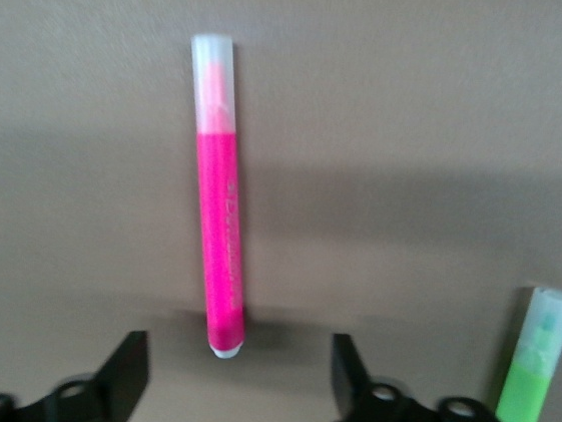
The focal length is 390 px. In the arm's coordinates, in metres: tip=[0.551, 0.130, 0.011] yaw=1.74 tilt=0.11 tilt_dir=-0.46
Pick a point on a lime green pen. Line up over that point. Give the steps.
Lime green pen: pixel (536, 383)
Where the gripper would land: (245, 337)
Gap right in the image ~ 0.126 m
Gap up in the image ~ -0.018 m
Image right, in the arm's axes = (cos(yaw), sin(yaw)) = (cos(1.74), sin(1.74)) = (-0.168, 0.986)
Image up, in the arm's axes = (-sin(yaw), cos(yaw)) = (-0.986, -0.168)
Move = gap right * image right + gap up * image up = 0.126 * (-0.168, 0.986) + (-0.018) * (-0.986, -0.168) = (-0.003, 0.127) m
New position = tip + move = (0.551, 0.130) + (-0.003, 0.127) = (0.548, 0.257) m
Distance to move = sqrt((-0.003)**2 + 0.127**2) = 0.127 m
Lined up to begin with (within 0.02 m)? 0.127 >= 0.02, so no
